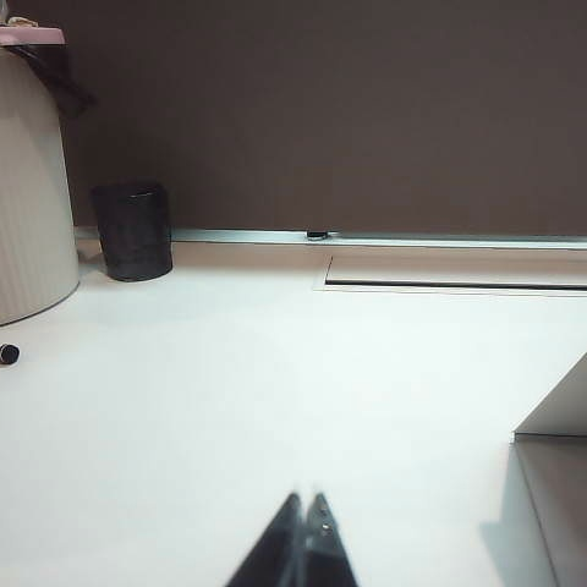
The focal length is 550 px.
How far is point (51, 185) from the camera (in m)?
0.548
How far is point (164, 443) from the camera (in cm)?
38.3
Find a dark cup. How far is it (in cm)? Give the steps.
Location: (132, 231)
Edges: (127, 183), (139, 280)
Apparent span = sqrt((139 - 127)**2 + (280 - 183)**2) = 98 px
Physical span ~ 11.1 cm
Depth = focal length * physical span / apparent span = 550 * 11.1 / 98 = 62.3 cm
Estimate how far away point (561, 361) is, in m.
0.479
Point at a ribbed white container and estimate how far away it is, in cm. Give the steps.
Location: (10, 185)
Edges: (20, 28), (20, 319)
Apparent span = 319 - 28 = 291 px
Physical span ~ 26.7 cm
Depth = focal length * physical span / apparent span = 550 * 26.7 / 291 = 50.5 cm
